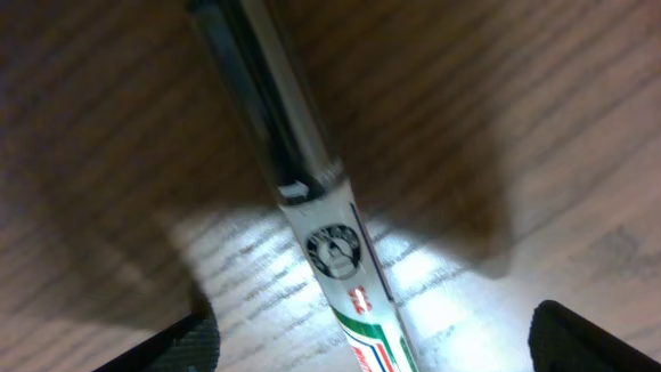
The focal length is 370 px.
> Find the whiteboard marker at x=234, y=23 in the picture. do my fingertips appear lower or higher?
lower
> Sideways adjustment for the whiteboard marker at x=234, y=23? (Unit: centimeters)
left: 2.0 cm
